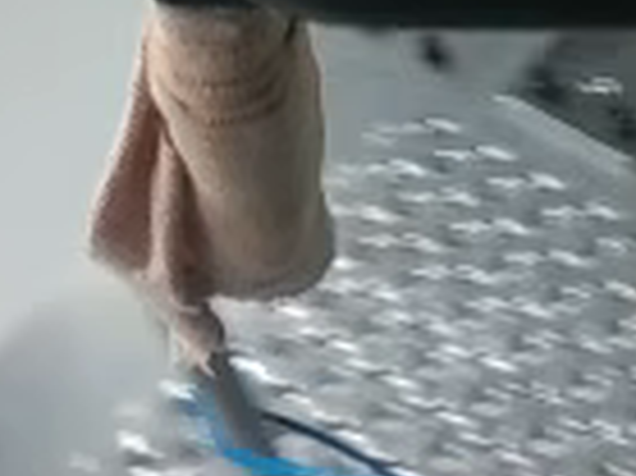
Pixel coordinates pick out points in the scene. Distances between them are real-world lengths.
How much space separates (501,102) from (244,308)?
0.349ft

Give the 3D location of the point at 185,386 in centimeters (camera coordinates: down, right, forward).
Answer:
(4.3, -3.8, 41.0)

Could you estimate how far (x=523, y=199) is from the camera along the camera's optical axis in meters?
0.425

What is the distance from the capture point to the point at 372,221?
0.430m

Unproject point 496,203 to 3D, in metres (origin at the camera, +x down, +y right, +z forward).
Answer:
(-0.011, 0.055, 0.426)

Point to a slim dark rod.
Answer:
(253, 437)

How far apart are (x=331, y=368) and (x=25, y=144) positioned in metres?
0.141

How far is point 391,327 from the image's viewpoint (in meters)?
0.409

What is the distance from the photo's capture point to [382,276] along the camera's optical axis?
1.375 ft

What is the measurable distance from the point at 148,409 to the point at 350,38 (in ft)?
0.479

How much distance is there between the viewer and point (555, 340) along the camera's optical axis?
0.397 m

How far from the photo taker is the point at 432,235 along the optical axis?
0.424 metres

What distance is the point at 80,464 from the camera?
40.3 centimetres

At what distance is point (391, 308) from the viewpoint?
413mm
